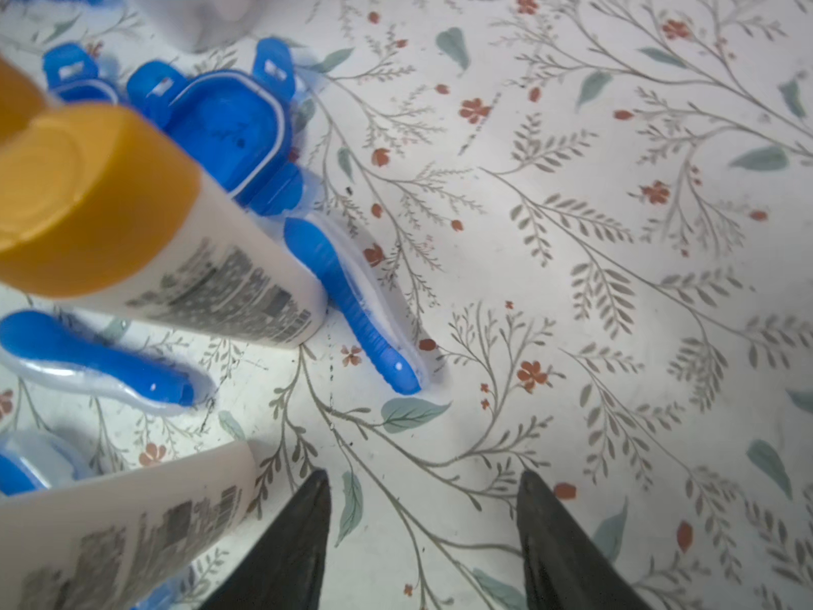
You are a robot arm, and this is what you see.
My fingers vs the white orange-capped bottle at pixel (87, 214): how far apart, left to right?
Left: 2.4 inches
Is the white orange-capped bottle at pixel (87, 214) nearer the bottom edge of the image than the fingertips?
No
